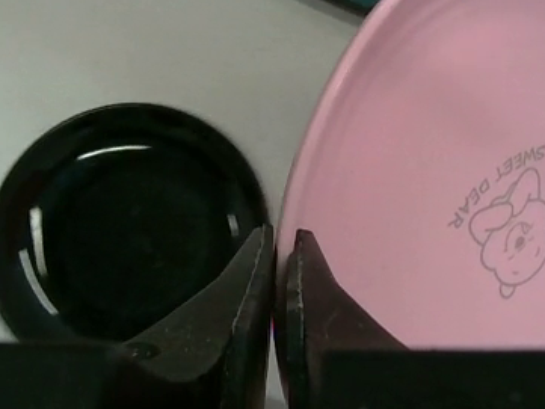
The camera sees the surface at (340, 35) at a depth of 360 mm.
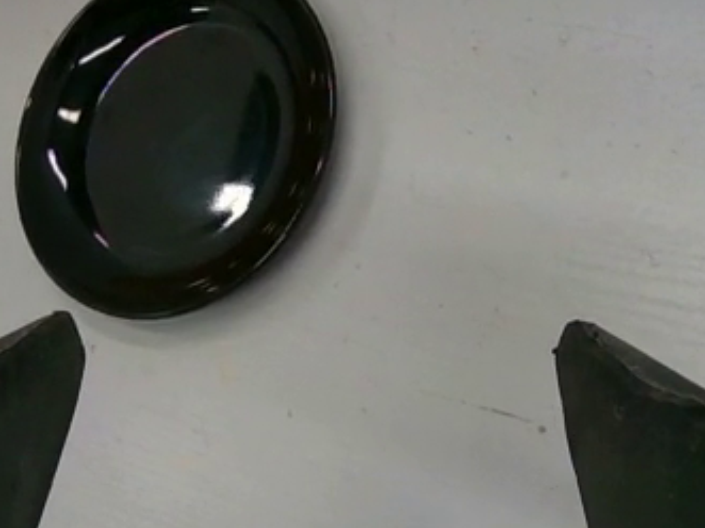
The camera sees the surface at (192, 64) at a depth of 338 mm.
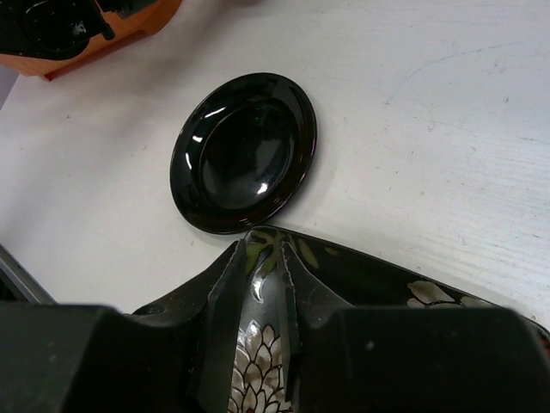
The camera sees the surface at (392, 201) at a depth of 234 mm.
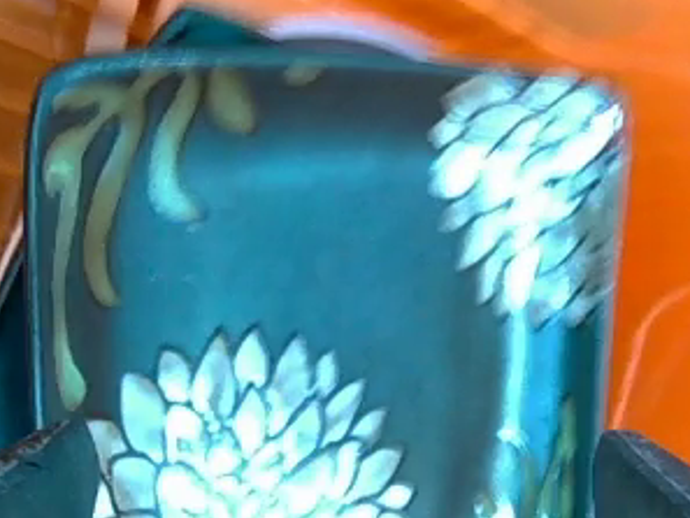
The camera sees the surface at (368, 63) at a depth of 231 mm.
